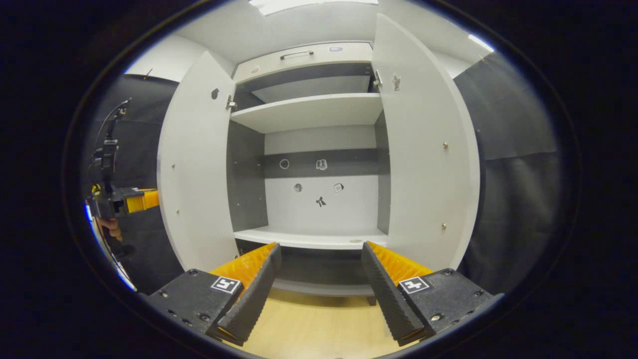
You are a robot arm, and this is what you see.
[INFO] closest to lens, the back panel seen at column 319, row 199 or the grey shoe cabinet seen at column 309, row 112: the grey shoe cabinet
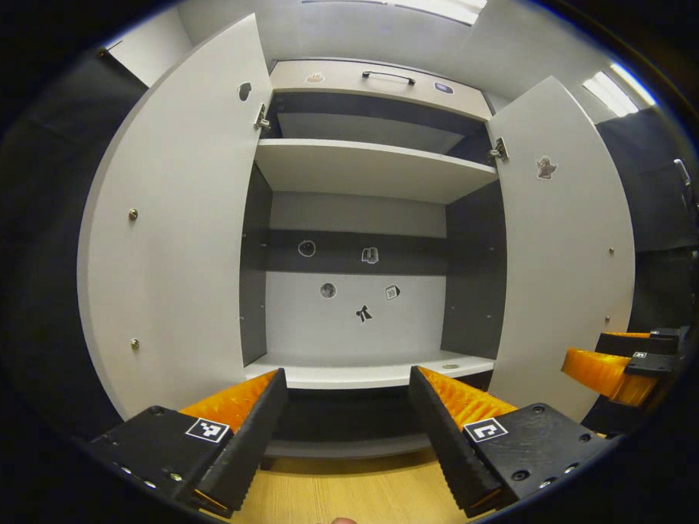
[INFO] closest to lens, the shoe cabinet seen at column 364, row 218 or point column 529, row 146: point column 529, row 146
